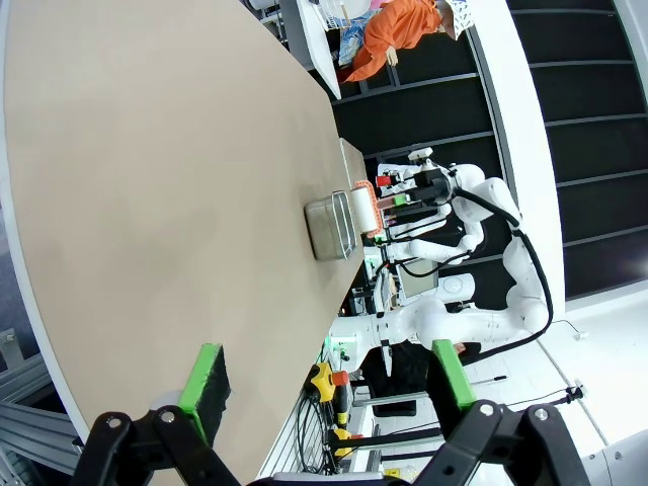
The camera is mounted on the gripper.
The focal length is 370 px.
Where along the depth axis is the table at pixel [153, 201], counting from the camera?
25.9 centimetres.

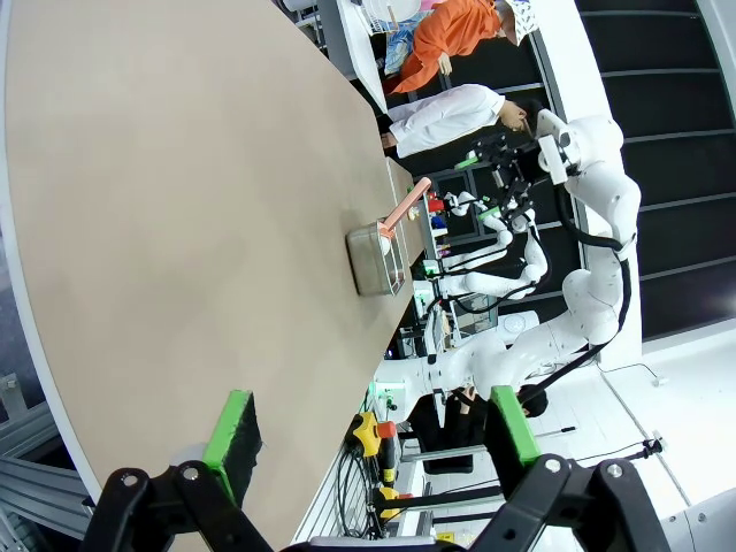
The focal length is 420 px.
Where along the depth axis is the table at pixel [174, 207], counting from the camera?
26.1 centimetres.

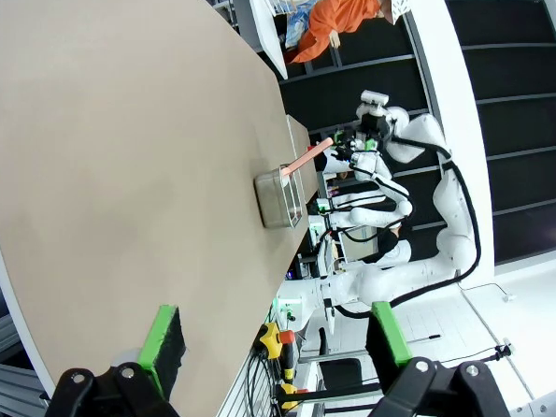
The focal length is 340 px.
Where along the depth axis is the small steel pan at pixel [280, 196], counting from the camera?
62.7 centimetres.

